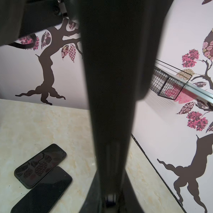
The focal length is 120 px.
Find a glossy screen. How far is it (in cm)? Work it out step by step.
Position in the image: (41, 165)
Edge pixels: (33, 156), (48, 172)
Span in the image = sqrt((48 - 33)^2 + (172 - 156)^2) = 22 px
Real span: about 7.2 cm
Distance from the camera = focal length * real span / span in the image = 120 * 7.2 / 22 = 39.3 cm
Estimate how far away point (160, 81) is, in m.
0.700
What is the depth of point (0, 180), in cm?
32.1
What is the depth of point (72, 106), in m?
0.824
